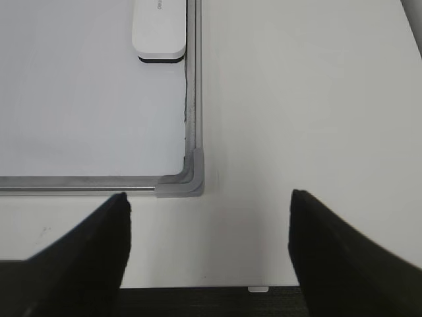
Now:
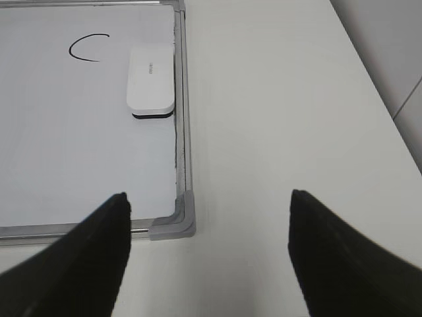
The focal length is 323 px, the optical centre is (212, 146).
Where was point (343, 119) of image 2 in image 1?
[374, 74]
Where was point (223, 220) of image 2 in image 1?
[234, 181]
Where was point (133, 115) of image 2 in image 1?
[139, 58]
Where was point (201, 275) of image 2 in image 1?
[208, 236]
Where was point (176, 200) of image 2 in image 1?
[184, 157]
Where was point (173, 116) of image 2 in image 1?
[183, 61]
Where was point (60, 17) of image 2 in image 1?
out of view
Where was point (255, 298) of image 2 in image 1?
[262, 263]
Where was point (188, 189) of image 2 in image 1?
[198, 146]
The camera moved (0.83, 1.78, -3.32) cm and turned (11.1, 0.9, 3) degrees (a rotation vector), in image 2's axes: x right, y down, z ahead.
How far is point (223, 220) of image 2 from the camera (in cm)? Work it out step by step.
Match in image 1: (234, 181)
Lens distortion: small
Without the rotation = (234, 181) rotated by (-11.1, -0.9, -3) degrees = (233, 245)
Parallax in y = 245 - 220 = 25 px
Pixels from centre = 245 - 146 = 99 px
Depth = (focal length · move down - pixels from centre · move ahead) / parallax = (323 · 1.78 - 99 · (-3.32)) / 25 = (574.94 - (-328.68)) / 25 = 903.62 / 25 = 36.1 cm
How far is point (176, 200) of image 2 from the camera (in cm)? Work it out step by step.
Match in image 1: (184, 157)
Lens distortion: small
Without the rotation = (184, 157) rotated by (-11.1, -0.9, -3) degrees = (180, 223)
Parallax in y = 223 - 200 = 23 px
Pixels from centre = 223 - 146 = 77 px
Depth = (focal length · move down - pixels from centre · move ahead) / parallax = (323 · 1.78 - 77 · (-3.32)) / 23 = (574.94 - (-255.64)) / 23 = 830.58 / 23 = 36.1 cm
